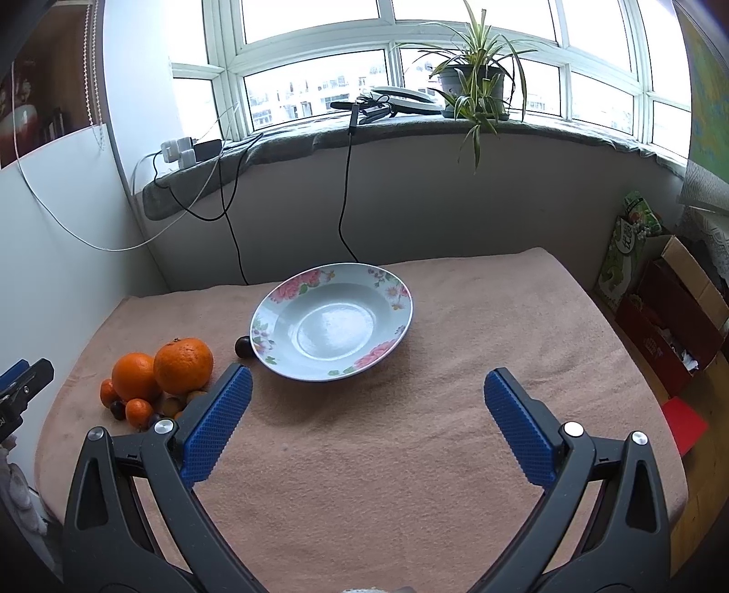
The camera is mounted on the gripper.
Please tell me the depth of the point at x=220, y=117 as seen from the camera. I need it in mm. 939 millimeters.
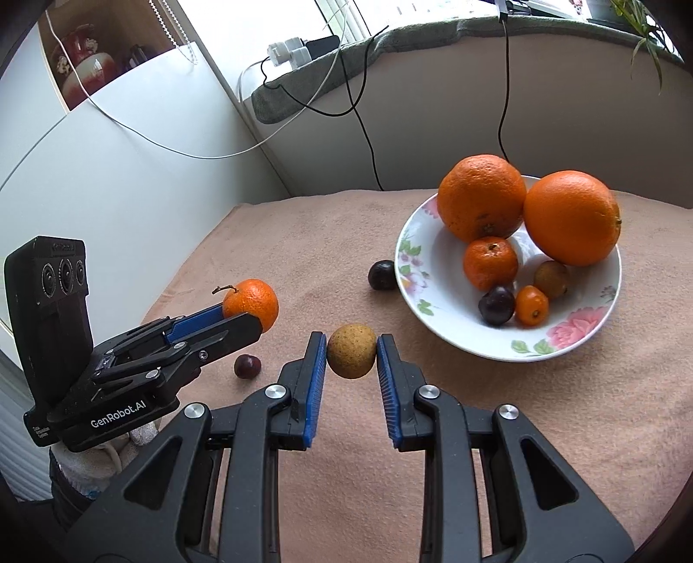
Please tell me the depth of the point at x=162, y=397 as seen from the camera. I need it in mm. 85 millimeters.
